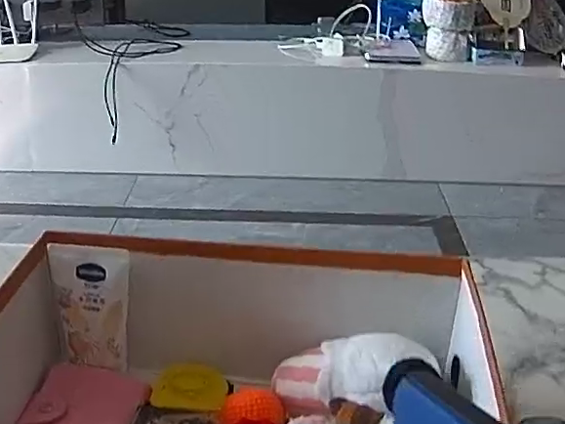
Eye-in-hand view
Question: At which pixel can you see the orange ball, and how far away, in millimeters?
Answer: (255, 408), 435mm

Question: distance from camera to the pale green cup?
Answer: Not in the image

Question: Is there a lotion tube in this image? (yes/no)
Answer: Yes

